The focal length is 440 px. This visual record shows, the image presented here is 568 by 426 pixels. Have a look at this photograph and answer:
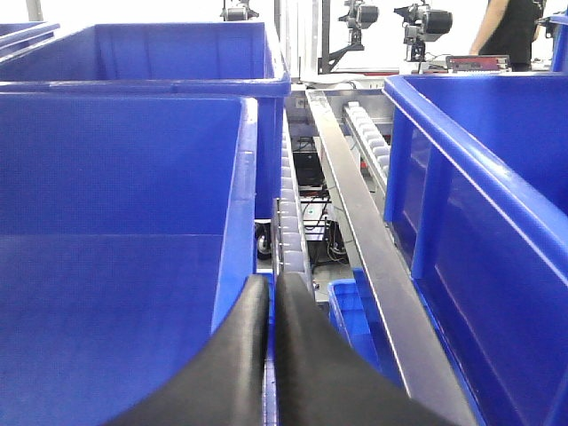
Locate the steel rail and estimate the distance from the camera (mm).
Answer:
[373, 267], 410 mm

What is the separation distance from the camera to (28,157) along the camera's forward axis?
1.447 feet

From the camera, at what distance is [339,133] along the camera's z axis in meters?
0.76

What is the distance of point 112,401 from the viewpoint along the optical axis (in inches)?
12.05

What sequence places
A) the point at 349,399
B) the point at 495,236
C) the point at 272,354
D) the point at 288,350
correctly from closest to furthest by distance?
the point at 349,399 → the point at 288,350 → the point at 272,354 → the point at 495,236

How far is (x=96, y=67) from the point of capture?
85.1 centimetres

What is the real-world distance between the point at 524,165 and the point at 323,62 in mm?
1858

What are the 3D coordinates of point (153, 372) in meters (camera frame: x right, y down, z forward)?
(-0.088, 0.132, 0.326)

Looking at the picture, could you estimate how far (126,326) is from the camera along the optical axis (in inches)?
14.55

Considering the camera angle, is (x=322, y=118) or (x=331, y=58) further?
(x=331, y=58)

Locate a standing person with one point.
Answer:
(515, 27)

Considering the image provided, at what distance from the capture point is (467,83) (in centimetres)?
45.7

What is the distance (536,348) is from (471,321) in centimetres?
7.6

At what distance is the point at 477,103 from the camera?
18.34 inches

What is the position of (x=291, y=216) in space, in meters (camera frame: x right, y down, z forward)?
(0.022, 0.029, 0.547)

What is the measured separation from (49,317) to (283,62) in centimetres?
36.9

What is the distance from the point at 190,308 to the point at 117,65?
2.165 feet

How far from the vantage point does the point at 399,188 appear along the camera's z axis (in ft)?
1.56

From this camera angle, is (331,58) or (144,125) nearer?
(144,125)
